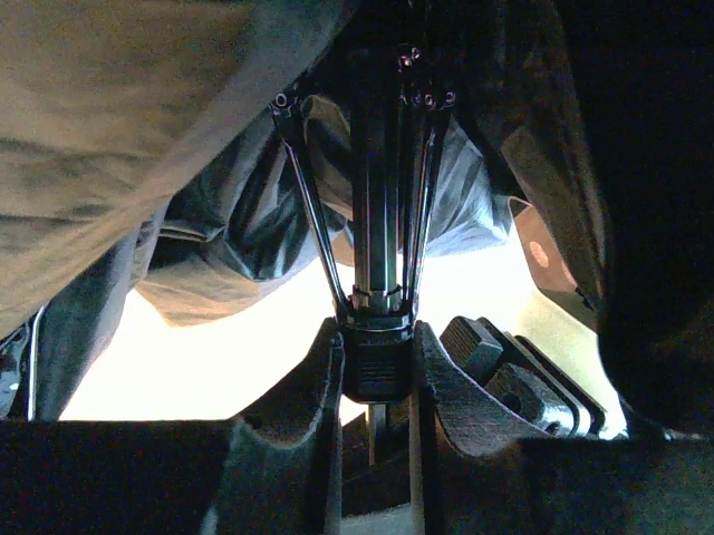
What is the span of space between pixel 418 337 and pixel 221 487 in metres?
0.092

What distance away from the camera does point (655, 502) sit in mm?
30

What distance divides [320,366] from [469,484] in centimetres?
7.2

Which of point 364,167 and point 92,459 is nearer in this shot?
point 92,459

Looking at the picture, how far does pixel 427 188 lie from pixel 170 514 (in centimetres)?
9.7

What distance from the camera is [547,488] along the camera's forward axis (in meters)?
0.031

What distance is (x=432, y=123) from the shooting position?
10.8cm

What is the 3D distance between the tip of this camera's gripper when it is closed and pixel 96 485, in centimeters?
11.9

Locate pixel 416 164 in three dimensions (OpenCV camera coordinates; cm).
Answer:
(1.4, -2.4, 11.3)

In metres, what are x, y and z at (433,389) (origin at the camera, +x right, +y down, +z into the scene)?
(0.015, 0.023, 0.091)

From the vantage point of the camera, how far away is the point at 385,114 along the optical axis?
0.107 m

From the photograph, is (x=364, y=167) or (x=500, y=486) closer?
(x=500, y=486)

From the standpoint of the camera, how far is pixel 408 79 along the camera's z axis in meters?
0.104

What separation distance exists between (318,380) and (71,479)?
6.5 cm

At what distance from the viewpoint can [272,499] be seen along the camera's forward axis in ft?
0.102

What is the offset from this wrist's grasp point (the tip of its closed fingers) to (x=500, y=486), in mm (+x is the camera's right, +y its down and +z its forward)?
(2, -4, -118)

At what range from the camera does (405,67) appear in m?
0.103

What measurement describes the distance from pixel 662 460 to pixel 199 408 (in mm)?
552

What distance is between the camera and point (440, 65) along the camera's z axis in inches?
4.05

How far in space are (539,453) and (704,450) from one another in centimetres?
1.2

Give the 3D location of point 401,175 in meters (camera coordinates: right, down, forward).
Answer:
(0.011, -0.022, 0.116)

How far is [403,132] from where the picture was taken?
11.0 centimetres
